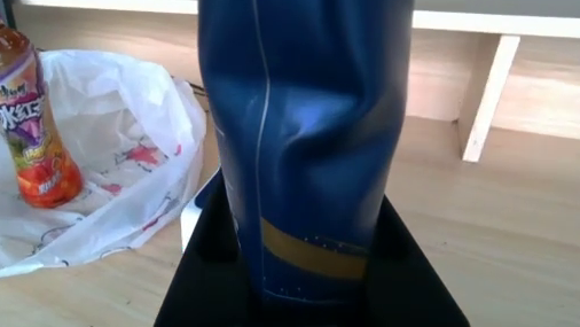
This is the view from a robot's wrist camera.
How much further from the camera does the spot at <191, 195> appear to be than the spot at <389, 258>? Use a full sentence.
Compared with the spot at <389, 258>, the spot at <191, 195> is farther from the lens by 0.333 m.
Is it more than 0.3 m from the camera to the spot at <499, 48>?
yes
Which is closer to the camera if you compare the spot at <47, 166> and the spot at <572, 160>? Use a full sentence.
When the spot at <47, 166> and the spot at <572, 160> are compared by distance to the camera, the closer is the spot at <47, 166>.
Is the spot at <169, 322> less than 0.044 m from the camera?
no
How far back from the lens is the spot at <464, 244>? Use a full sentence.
The spot at <464, 244> has a depth from the camera of 0.387 m.
